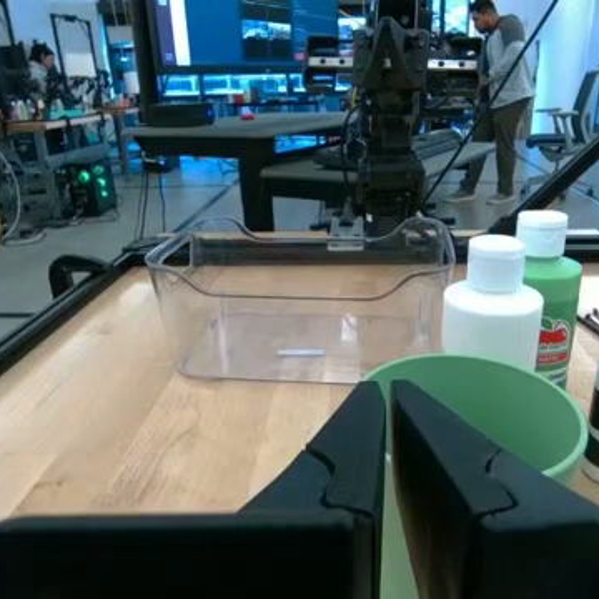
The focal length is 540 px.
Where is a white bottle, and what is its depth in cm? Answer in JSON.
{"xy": [495, 306], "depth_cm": 26.0}
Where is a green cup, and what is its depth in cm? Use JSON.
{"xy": [523, 413], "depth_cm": 22.2}
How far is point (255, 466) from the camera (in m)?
0.37
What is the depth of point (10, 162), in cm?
454.7
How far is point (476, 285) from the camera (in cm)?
26.9
